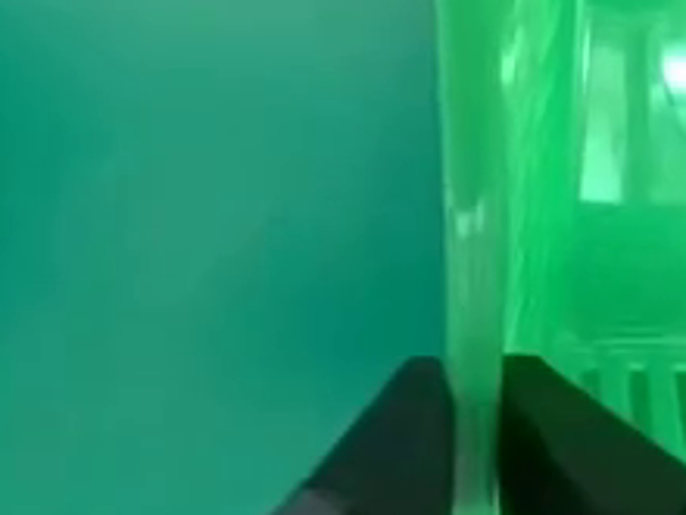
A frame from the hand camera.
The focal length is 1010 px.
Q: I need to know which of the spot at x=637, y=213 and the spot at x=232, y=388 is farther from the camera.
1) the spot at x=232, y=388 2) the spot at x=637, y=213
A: 1)
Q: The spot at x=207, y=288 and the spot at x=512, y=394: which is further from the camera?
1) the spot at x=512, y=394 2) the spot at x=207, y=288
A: 2)
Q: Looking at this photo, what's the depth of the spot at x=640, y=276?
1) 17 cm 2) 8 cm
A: 1)
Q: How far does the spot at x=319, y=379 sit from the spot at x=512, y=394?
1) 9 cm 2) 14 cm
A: 1)
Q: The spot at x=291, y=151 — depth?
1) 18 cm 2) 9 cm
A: 1)
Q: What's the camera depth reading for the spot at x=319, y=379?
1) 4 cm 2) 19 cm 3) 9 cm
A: 2)
